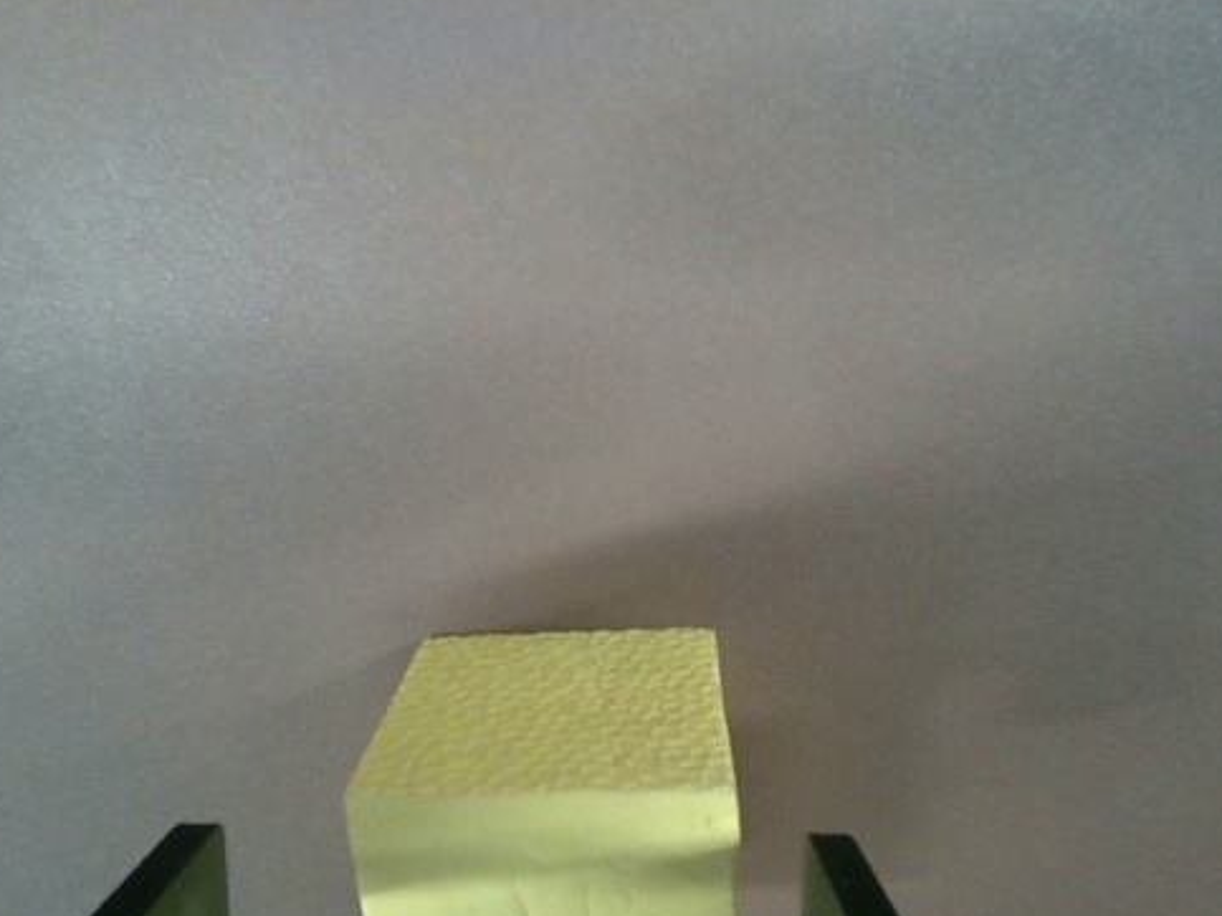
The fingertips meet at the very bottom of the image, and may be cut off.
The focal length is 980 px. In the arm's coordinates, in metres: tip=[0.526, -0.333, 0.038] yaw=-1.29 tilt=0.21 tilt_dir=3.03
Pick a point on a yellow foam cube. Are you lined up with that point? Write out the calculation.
Yellow foam cube: at (545, 793)
Going straight down, the gripper lands at: (515, 885)
Error right in the image ≈ 0.007 m
Error up in the image ≈ 0.026 m
Image right, in the arm's axes = (cos(yaw), sin(yaw)) = (cos(-1.29), sin(-1.29)) = (0.277, -0.961)
Image up, in the arm's axes = (-sin(yaw), cos(yaw)) = (0.961, 0.277)
Move = error right · image right + error up · image up = 0.007 · (0.277, -0.961) + 0.026 · (0.961, 0.277) = (0.027, 0.000) m
New position = tip + move = (0.526, -0.333) + (0.027, 0.000) = (0.553, -0.333) m
Distance to move = √(0.027² + 0.000²) = 0.027 m
Lined up (within 0.02 m)? 0.027 ≥ 0.02, so no
